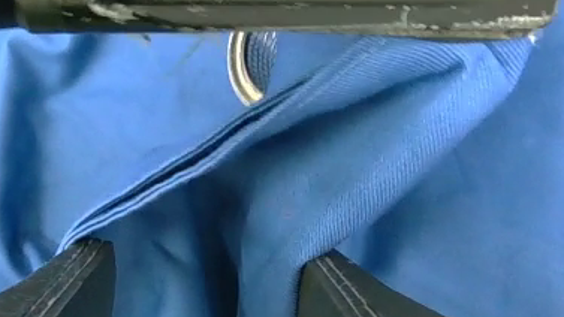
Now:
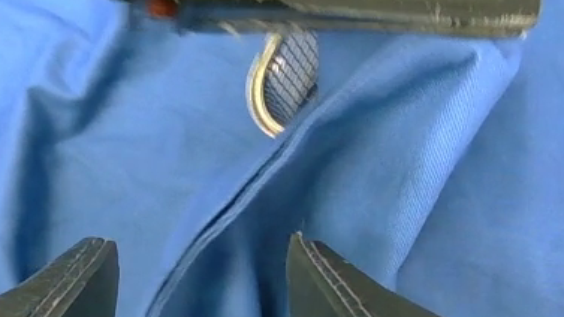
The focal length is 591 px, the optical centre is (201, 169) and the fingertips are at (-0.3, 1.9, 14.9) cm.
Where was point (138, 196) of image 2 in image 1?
[129, 158]
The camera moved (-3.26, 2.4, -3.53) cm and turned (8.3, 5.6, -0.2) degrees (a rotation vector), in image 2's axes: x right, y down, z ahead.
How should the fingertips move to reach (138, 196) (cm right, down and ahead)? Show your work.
Same point in image 1: (129, 158)
Lens distortion: small
Without the rotation = (129, 158) rotated by (-8.3, -5.6, 0.2) degrees = (68, 244)
Disparity in x = 68 - 138 = -70 px
Pixels from centre = 68 - 201 = -133 px
Depth = (focal length * move right - pixels from centre * move ahead) / disparity = (591 * (-3.26) - (-133) * (-3.53)) / (-70) = (-1926.66 - 469.49) / (-70) = -2396.15 / (-70) = 34.2 cm
Right of the camera = (x - centre x) * depth / focal length = (138 - 201) * 34.2 / 591 = -3.6 cm
Down from the camera = (y - centre y) * depth / focal length = (196 - 169) * 34.2 / 591 = 1.6 cm
Offset = (right, down, depth) - fingertips = (-3.6, 1.6, 34.2) - (-0.3, 1.9, 14.9) = (-3.3, -0.3, 19.3) cm
Is that point where the fingertips would close? no
